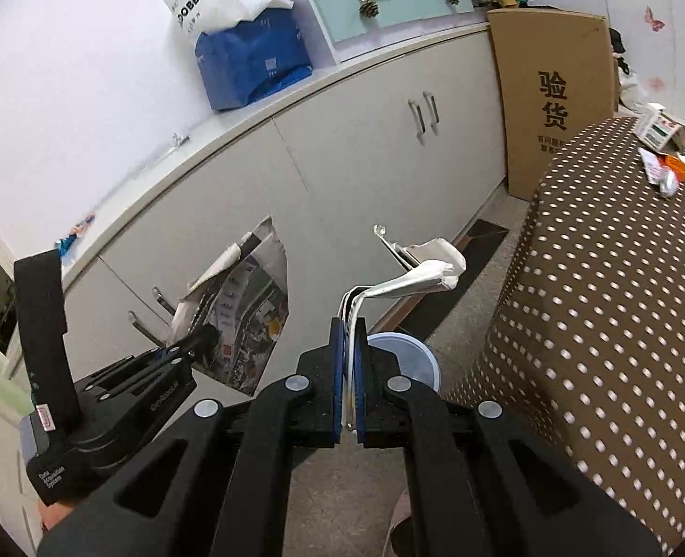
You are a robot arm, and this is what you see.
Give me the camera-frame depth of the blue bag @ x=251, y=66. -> 0.488 m
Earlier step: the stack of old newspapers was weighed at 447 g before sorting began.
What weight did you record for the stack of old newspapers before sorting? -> 447 g
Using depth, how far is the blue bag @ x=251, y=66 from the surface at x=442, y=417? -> 0.685 m
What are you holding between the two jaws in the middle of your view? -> I'm holding a folded, crumpled whitish sheet that looks like paper.
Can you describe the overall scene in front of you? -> I'm in an indoor room with a long run of pale cabinets along the wall and a blue bag resting on the ledge above them. On the right is a surface covered with a brown cloth with white dots, with a few small items on it. Another black gripper device is visible on the left, near some printed newspaper.
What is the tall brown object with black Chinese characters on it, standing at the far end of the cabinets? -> It is a cardboard box.
